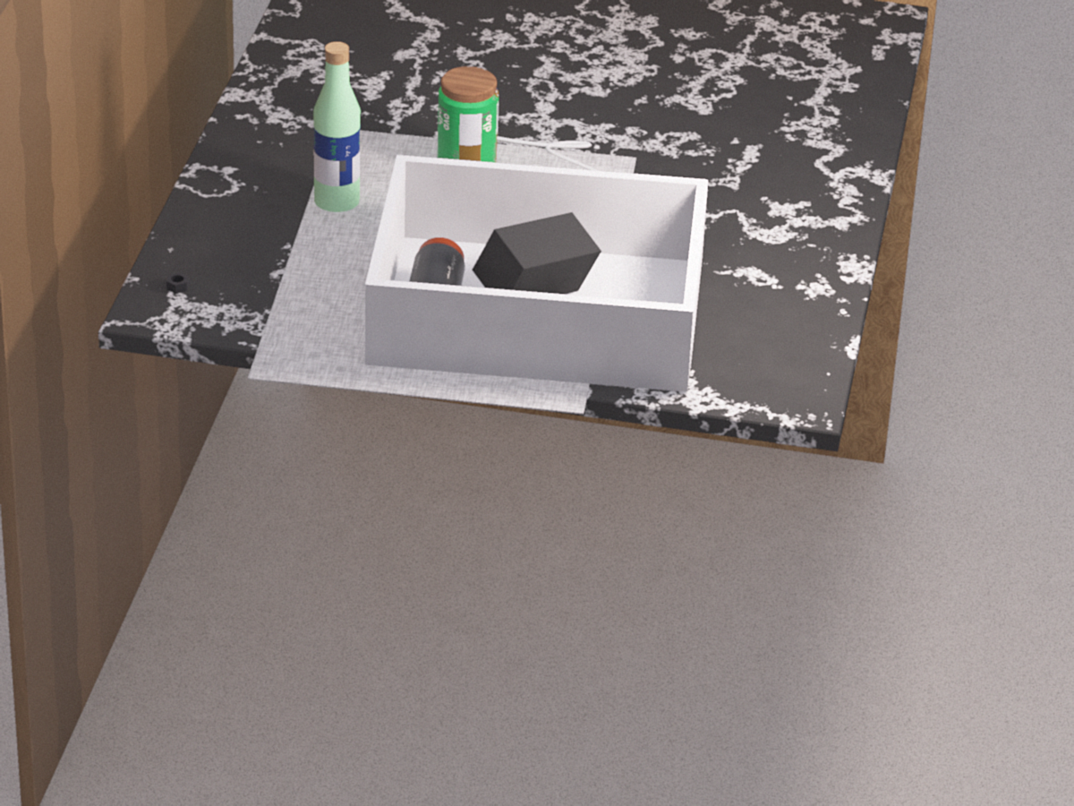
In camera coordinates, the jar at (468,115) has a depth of 4.65 metres.
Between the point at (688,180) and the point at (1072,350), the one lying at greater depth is the point at (1072,350).
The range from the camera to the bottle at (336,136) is 4.58 metres.
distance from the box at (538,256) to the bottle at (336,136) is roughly 0.35 metres
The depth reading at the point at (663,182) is 4.51 metres.
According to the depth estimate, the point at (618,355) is 4.33 metres from the camera.
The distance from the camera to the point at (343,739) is 5.06 metres.
